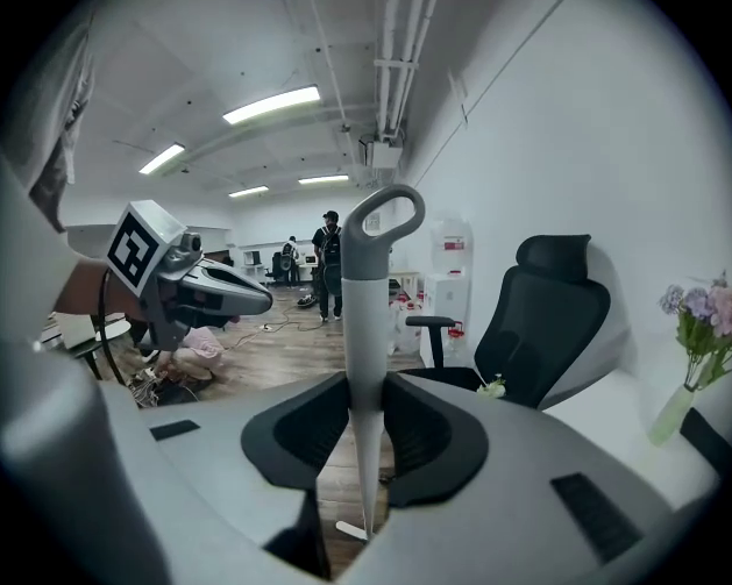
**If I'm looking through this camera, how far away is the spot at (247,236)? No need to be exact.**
522 centimeters

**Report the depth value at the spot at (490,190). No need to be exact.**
88 centimeters

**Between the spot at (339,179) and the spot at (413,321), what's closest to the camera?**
the spot at (413,321)

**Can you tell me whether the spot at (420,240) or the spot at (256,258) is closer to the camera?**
the spot at (420,240)

